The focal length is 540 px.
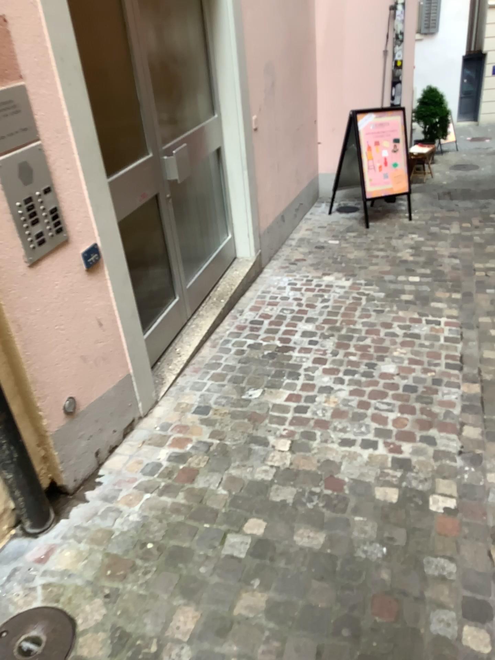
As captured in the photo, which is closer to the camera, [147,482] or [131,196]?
[147,482]

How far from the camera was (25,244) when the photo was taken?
184 centimetres

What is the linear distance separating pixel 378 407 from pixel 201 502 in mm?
1063

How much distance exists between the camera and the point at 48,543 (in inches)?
77.1

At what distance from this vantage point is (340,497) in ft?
7.04

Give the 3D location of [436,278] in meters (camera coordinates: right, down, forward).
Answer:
(1.49, -0.35, 4.30)

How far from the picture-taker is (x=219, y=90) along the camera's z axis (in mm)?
3791

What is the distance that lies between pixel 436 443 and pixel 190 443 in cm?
111

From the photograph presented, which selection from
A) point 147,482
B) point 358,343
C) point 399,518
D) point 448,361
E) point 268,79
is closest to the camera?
point 399,518

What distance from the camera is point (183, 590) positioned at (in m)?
1.76

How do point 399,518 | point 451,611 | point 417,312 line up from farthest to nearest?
point 417,312, point 399,518, point 451,611

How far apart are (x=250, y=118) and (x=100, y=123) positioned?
6.80 feet

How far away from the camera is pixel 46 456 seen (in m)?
1.98

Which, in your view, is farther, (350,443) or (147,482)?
(350,443)

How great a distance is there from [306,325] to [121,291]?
61.4 inches

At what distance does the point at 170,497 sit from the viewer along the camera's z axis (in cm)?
219

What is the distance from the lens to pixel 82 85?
6.66 feet

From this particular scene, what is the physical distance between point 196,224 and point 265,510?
2.19 meters

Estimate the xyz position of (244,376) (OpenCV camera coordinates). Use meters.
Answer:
(-0.01, 0.30, 3.09)

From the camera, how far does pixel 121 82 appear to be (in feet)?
8.24

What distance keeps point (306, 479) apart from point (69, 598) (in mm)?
992

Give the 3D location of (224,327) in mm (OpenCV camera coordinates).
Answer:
(-149, 31, 3682)

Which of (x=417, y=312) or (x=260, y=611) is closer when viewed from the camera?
(x=260, y=611)
